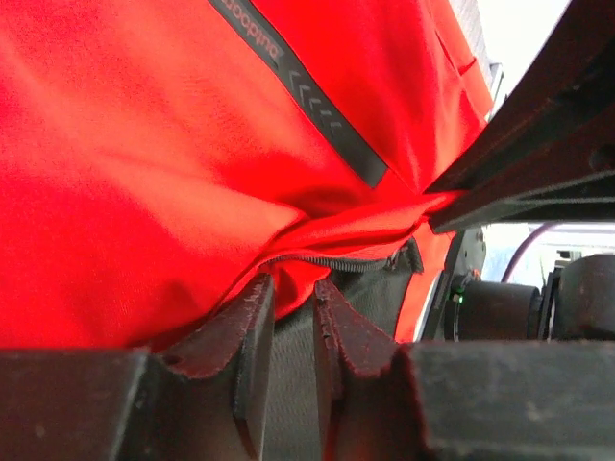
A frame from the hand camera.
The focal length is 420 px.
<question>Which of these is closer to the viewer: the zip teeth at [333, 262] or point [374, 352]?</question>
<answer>That would be point [374, 352].</answer>
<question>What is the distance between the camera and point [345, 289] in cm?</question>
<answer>Roughly 21.2 centimetres from the viewpoint.</answer>
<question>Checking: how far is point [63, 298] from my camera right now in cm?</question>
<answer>Its depth is about 9.6 centimetres.</answer>
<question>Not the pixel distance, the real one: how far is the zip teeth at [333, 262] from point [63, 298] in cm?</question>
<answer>About 9.3 centimetres, straight-line.</answer>
